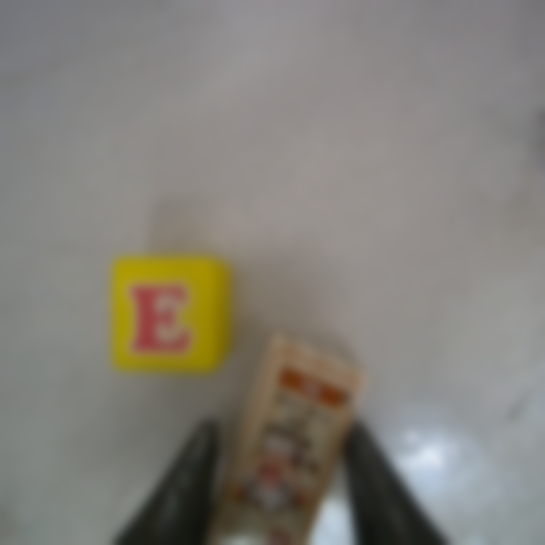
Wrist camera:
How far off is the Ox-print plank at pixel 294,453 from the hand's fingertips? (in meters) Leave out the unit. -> 0.009
